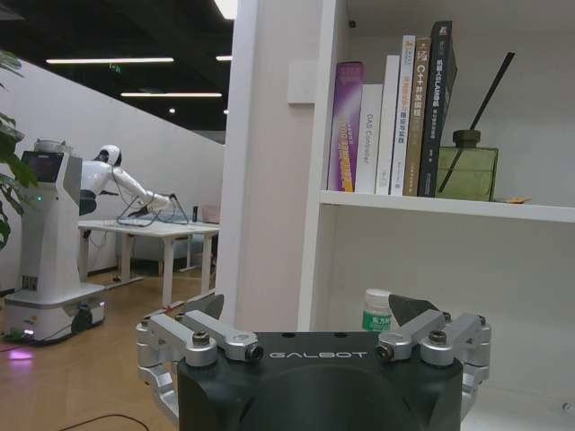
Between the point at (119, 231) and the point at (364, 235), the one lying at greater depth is the point at (119, 231).
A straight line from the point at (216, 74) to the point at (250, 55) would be six hundred twenty-nine centimetres long.
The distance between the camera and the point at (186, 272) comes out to four hundred fifty-five centimetres.
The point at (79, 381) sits one hundred ninety centimetres from the camera.
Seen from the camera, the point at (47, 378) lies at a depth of one hundred ninety-one centimetres.
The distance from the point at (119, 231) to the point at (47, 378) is one hundred thirty-three centimetres.
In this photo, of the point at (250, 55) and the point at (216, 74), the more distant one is the point at (216, 74).
